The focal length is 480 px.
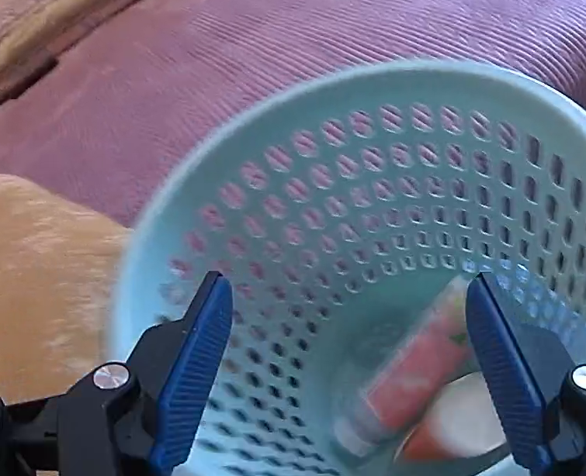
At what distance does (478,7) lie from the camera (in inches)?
23.63

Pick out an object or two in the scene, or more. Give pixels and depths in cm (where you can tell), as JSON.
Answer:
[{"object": "pale mint plastic wastebasket", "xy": [386, 286], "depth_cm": 40.2}, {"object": "pink tube-shaped wrapper", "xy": [417, 383]}]

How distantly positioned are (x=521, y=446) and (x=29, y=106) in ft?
4.353

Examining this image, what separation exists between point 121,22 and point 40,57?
313 millimetres

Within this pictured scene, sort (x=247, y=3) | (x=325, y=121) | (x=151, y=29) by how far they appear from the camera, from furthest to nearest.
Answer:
(x=151, y=29)
(x=247, y=3)
(x=325, y=121)

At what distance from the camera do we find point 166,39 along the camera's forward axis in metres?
0.982

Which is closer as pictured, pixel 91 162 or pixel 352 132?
pixel 352 132

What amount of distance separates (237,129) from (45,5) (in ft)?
4.812

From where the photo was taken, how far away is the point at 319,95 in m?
0.299

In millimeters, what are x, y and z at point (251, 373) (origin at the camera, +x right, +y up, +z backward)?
(-29, -89, -307)

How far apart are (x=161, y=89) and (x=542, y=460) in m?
0.842

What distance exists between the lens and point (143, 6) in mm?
1269

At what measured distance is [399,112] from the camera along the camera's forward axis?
0.977 ft

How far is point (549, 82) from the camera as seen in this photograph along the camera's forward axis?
48.8cm

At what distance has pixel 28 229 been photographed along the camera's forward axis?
28.2 cm

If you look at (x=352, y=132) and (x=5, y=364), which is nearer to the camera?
(x=5, y=364)

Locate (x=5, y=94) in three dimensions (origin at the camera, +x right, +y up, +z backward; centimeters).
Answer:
(-93.4, 41.2, -128.0)

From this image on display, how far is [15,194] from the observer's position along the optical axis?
0.323 m
